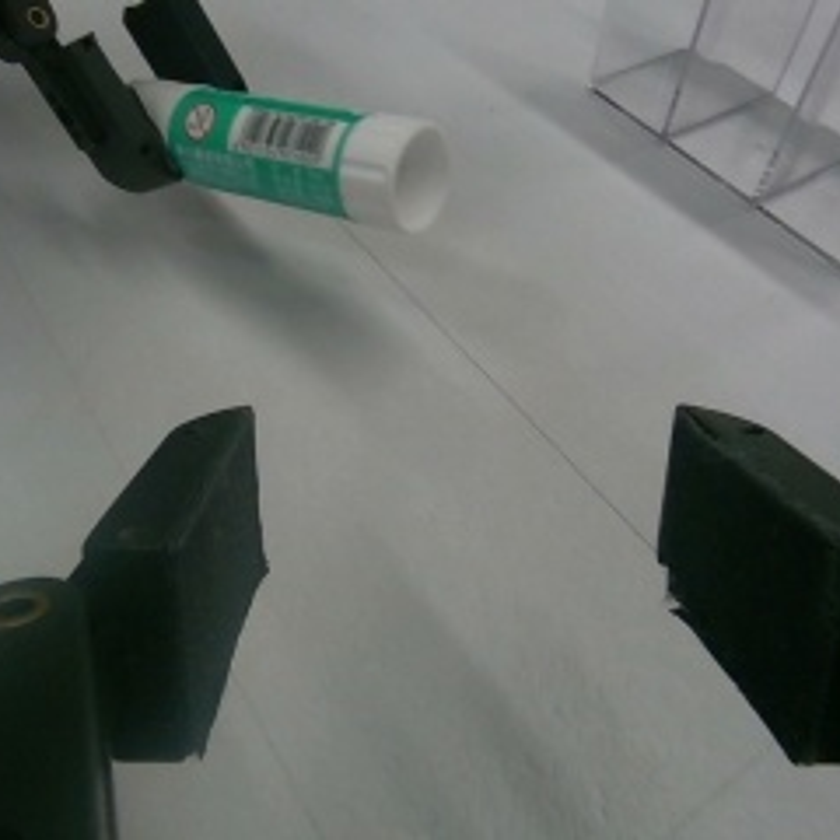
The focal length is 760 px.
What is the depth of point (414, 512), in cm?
17.8
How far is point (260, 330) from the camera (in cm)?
21.1
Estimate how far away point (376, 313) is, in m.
0.215
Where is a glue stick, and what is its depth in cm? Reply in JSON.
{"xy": [337, 162], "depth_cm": 17.4}
